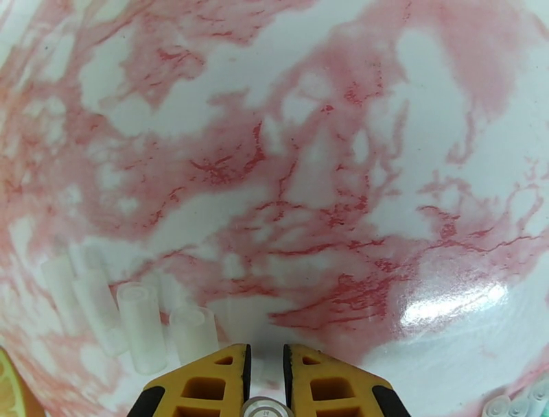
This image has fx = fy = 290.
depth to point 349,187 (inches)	2.9
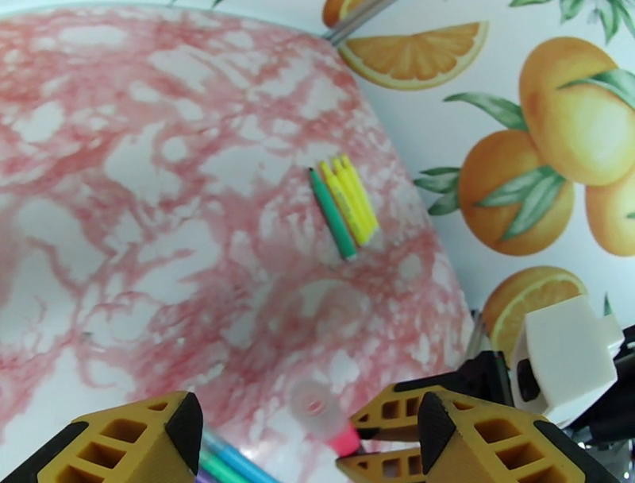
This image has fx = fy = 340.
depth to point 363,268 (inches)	16.8
